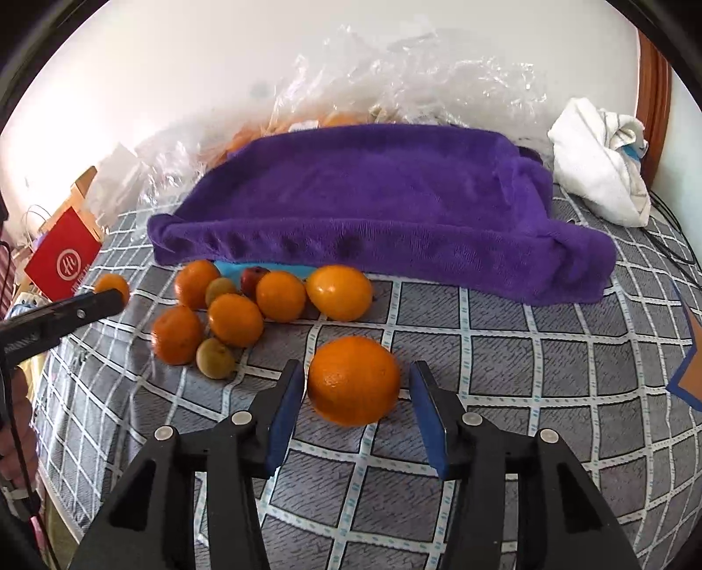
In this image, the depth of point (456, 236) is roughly 14.5 centimetres.
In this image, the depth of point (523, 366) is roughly 12.2 centimetres.
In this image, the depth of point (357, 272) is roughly 15.3 centimetres.
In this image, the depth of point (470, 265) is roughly 15.1 centimetres.
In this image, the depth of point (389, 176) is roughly 24.8 centimetres.
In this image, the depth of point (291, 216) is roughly 23.0 centimetres.
